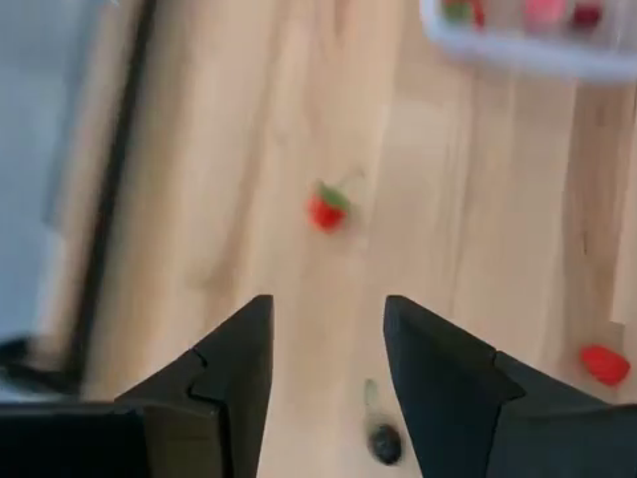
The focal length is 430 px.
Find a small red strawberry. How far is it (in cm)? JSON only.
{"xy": [328, 201], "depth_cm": 30.8}
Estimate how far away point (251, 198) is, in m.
0.319
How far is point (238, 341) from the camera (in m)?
0.078
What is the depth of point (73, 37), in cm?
33.1
